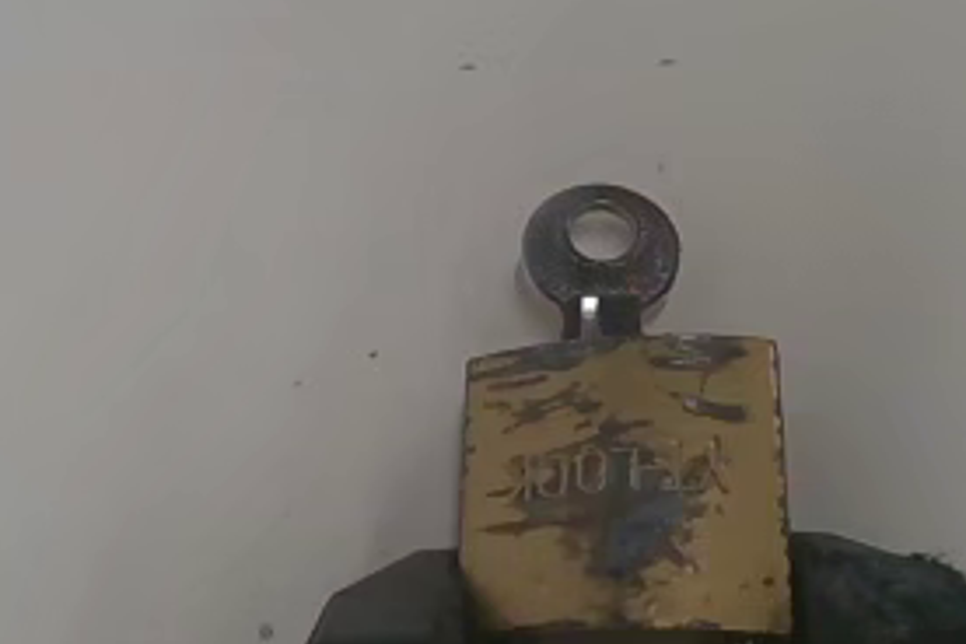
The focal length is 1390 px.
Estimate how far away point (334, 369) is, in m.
0.117
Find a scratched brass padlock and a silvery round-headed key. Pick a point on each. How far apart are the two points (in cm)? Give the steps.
Scratched brass padlock: pixel (621, 453), depth ≈ 9.6 cm
Silvery round-headed key: pixel (603, 295), depth ≈ 10.5 cm
Offset in the image plane ≈ 1.2 cm
Depth offset = 10.5 - 9.6 = 0.9 cm
Total distance = sqrt(offset in the image plane^2 + depth offset^2) = sqrt(1.2^2 + 0.9^2) = 1.5 cm
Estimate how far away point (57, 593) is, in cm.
11.1
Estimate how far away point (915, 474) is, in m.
0.108
